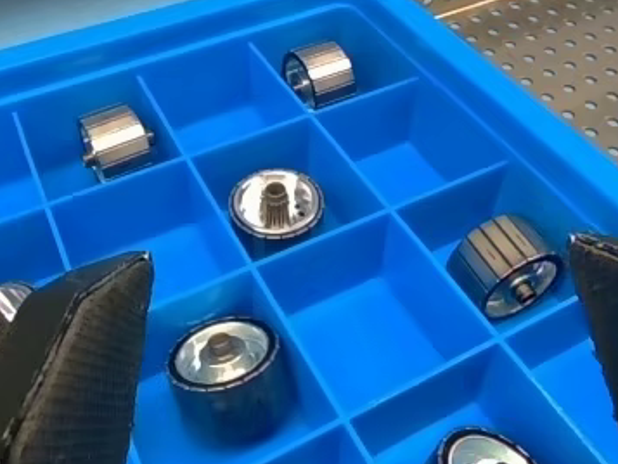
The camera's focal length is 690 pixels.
I need to know if the point at (52, 193) is closer than 11 cm to the camera.
a. No
b. Yes

a. No

the camera and the point at (11, 116) more than 33 cm apart?
a. Yes
b. No

b. No

Depth of the point at (383, 42) from the viewer?
a. 28.8 cm
b. 8.8 cm
c. 15.9 cm

a. 28.8 cm

What's the range from the camera to the point at (502, 125)?
a. 37.4 cm
b. 15.8 cm
c. 24.3 cm
d. 57.4 cm

c. 24.3 cm

Which is the closer of the two, the point at (108, 314) or the point at (51, 109)?
a. the point at (108, 314)
b. the point at (51, 109)

a. the point at (108, 314)

What is the depth value of the point at (594, 9)?
a. 55.9 cm
b. 38.4 cm

b. 38.4 cm

